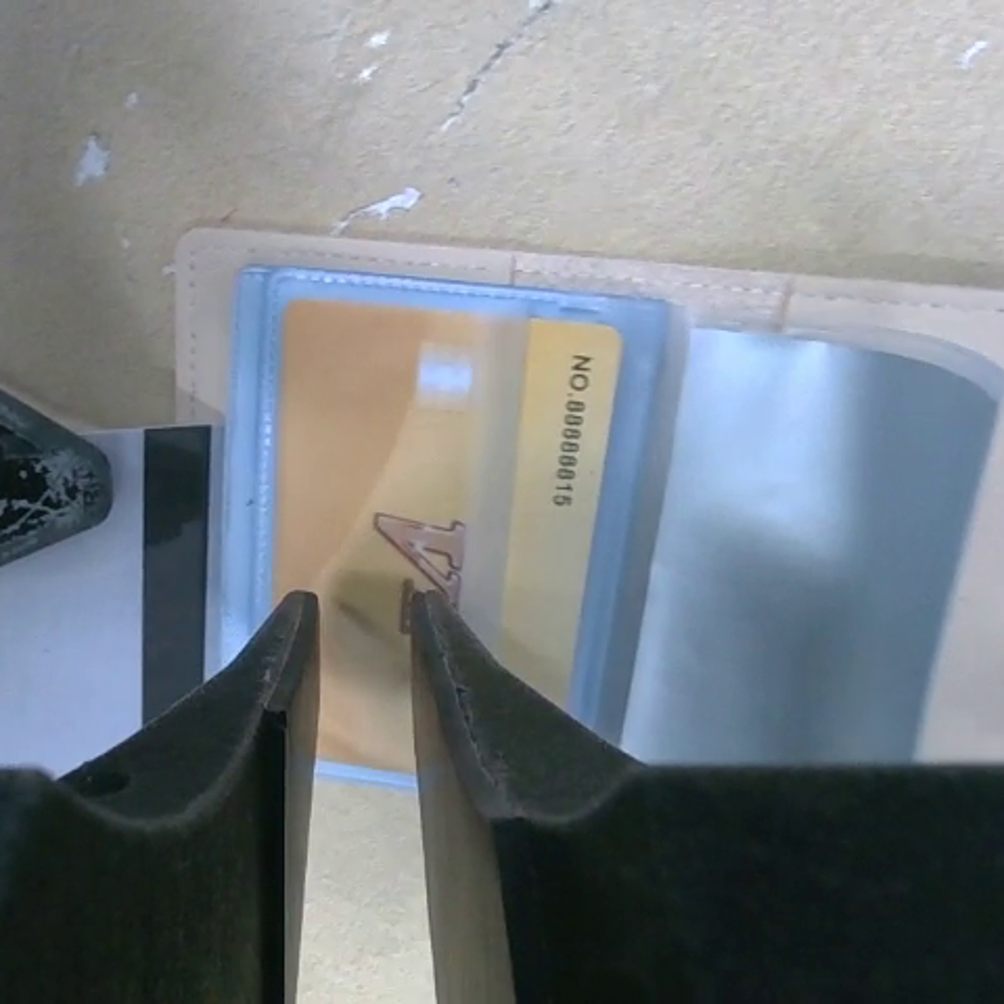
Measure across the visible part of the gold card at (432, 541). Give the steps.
Actual size ≈ 5.5 cm
Endpoints: (276, 528), (586, 555)
Apparent size = √((586 - 276)² + (555 - 528)²) = 311 px
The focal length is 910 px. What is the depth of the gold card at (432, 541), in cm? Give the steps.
Depth = focal length × actual size / apparent size = 910 × 5.5 / 311 = 16.1 cm
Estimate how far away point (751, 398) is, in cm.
14.8
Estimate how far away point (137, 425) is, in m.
0.17
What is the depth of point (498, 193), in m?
0.15
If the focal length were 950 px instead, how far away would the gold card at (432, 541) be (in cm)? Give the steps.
Depth = focal length × actual size / apparent size = 950 × 5.5 / 311 = 16.8 cm
